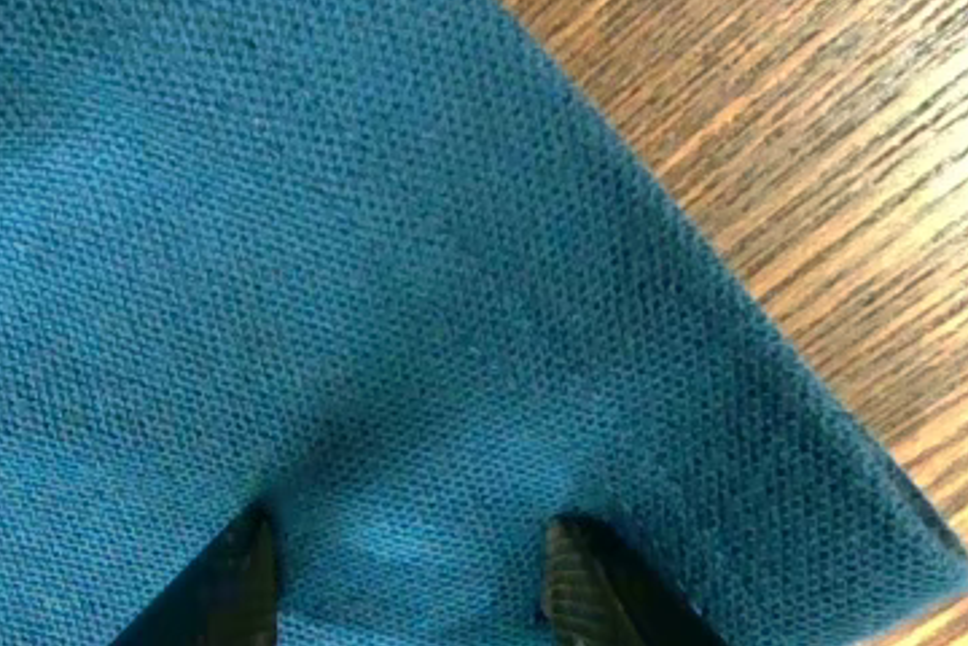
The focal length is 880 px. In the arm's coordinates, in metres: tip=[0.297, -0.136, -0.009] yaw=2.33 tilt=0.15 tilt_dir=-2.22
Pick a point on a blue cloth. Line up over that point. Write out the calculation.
Blue cloth: at (125, 222)
Where the gripper would land: (434, 550)
Offset right in the picture ≈ -0.031 m
Offset up in the picture ≈ 0.037 m
Picture right, in the arm's axes = (cos(yaw), sin(yaw)) = (cos(2.33), sin(2.33)) = (-0.688, 0.725)
Picture up, in the arm's axes = (-sin(yaw), cos(yaw)) = (-0.725, -0.688)
Move = offset right × picture right + offset up × picture up = -0.031 × (-0.688, 0.725) + 0.037 × (-0.725, -0.688) = (-0.005, -0.048) m
New position = tip + move = (0.297, -0.136) + (-0.005, -0.048) = (0.292, -0.184) m
Length of the move = √((-0.005)² + (-0.048)²) = 0.048 m
Lined up before the move (within 0.02 m)? 0.048 ≥ 0.02, so no
